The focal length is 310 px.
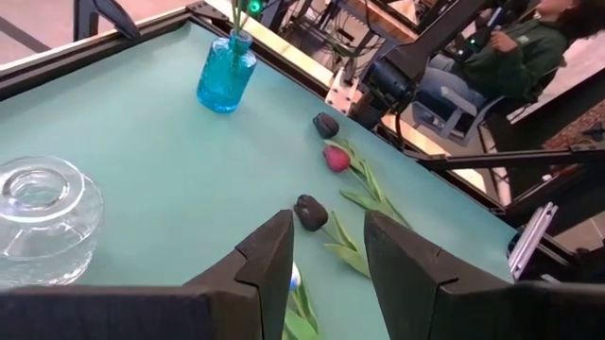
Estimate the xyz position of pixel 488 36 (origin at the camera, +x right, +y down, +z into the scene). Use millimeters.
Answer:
(942, -699, 1553)

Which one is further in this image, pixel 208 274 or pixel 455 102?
pixel 455 102

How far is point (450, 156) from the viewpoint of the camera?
1.885ft

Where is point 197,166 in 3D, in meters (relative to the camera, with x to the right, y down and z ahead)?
(-0.128, -0.007, 0.365)

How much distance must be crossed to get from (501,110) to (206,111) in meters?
1.97

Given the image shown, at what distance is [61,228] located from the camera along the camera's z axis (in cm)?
18.7

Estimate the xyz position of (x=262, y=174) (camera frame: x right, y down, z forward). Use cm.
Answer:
(-5.6, 0.2, 40.6)

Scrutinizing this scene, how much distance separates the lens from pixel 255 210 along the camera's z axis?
1.198 ft

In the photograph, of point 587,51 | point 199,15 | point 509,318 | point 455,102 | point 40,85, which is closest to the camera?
point 509,318

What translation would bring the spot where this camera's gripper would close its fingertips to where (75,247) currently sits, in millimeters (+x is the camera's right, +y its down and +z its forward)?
(-159, 30, 87)

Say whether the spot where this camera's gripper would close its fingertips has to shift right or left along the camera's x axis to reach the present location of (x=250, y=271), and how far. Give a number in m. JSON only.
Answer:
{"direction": "left", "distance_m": 0.021}

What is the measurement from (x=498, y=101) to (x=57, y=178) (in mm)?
2124

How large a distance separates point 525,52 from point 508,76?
0.13m

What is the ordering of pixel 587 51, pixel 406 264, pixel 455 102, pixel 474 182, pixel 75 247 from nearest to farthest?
pixel 406 264 < pixel 75 247 < pixel 474 182 < pixel 455 102 < pixel 587 51

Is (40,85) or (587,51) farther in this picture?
(587,51)

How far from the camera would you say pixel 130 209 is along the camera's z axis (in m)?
0.30

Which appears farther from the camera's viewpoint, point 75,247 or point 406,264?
point 75,247

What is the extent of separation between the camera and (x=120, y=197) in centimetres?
29.8

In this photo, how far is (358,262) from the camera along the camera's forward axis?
14.86 inches

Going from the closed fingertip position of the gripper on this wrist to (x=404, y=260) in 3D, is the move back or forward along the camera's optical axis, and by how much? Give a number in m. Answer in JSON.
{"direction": "back", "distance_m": 0.035}

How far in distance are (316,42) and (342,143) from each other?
221.3 cm

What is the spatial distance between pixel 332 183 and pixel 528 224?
15.94 inches

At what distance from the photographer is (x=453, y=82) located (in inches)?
74.64

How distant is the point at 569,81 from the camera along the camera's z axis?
2.85 m

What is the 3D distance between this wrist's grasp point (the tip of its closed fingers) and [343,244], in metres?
0.29

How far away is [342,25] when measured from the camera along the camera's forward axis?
294.2 cm
